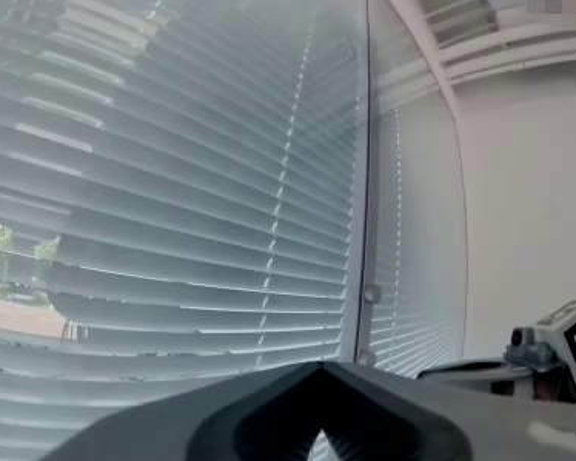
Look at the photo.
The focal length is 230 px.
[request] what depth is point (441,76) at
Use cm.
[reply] That's 133.4 centimeters.
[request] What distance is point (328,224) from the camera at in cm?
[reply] It's about 36.1 centimeters away.
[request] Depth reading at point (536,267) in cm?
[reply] Approximately 95.2 centimeters.
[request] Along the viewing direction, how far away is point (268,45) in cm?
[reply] Looks like 31.5 centimeters.
